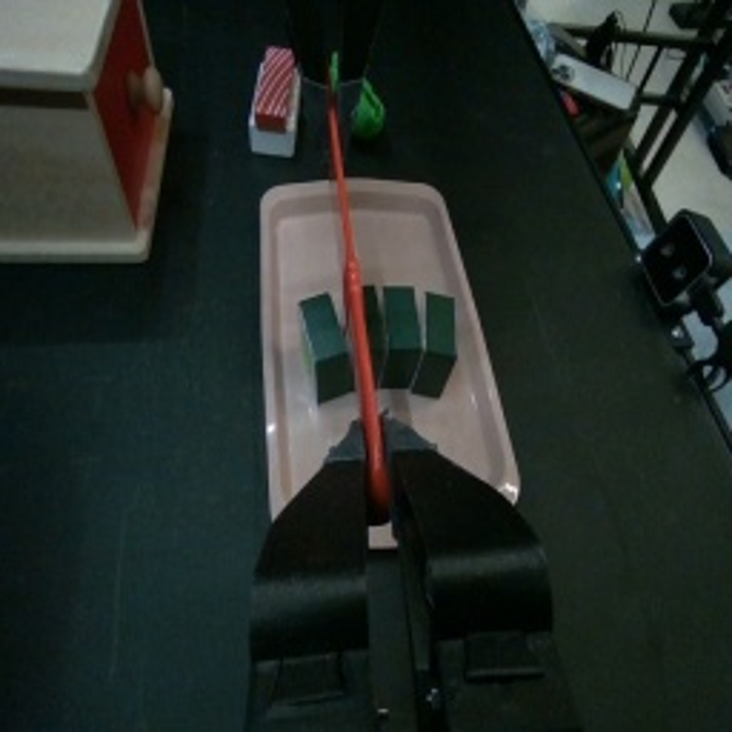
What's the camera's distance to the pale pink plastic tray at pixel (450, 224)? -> 36.6 centimeters
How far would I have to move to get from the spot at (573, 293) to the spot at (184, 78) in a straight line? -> 38.3 centimeters
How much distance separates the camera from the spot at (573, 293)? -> 36.0 centimeters
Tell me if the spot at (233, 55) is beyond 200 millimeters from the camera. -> yes
